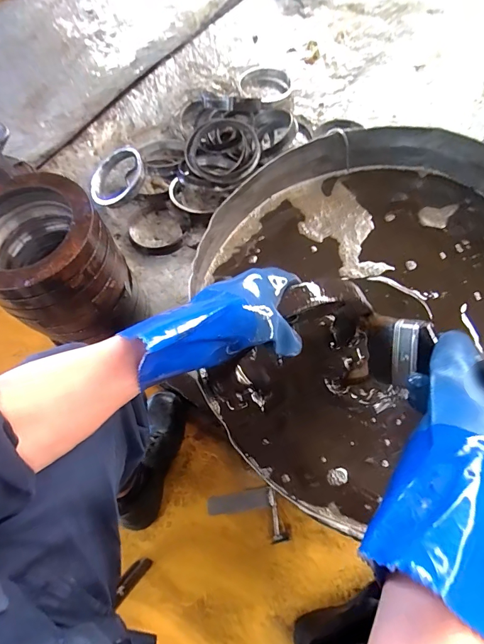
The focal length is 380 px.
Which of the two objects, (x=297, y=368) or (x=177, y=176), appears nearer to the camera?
(x=297, y=368)

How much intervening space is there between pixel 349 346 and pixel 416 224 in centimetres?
23.8

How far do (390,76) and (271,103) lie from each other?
39.1 cm

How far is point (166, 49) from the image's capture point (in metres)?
1.338

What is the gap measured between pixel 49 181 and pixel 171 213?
0.445 m

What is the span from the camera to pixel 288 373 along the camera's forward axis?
1.741 ft

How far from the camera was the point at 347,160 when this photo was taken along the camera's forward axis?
2.079 ft

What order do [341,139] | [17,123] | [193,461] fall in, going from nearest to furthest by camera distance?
[341,139], [193,461], [17,123]

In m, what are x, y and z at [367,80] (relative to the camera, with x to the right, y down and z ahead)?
(0.389, -0.751, 1.180)

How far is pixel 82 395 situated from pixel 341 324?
34.8cm

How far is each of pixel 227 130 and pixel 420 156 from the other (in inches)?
26.49

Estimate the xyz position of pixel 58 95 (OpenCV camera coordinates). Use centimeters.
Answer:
(-62.2, -76.7, 128.5)

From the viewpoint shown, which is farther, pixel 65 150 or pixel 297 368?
pixel 65 150

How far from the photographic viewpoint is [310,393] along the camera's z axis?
52.0 centimetres

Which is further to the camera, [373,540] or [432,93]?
[432,93]

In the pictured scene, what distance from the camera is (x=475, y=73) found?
115.1cm

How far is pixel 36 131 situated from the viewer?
1.249m

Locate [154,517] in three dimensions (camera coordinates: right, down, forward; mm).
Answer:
(-173, 390, 756)

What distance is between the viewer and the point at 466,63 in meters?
1.183

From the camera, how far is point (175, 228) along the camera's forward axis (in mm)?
1036

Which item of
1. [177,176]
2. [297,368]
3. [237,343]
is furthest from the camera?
[177,176]

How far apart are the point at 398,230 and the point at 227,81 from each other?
915 mm

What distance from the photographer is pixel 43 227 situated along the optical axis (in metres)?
0.709
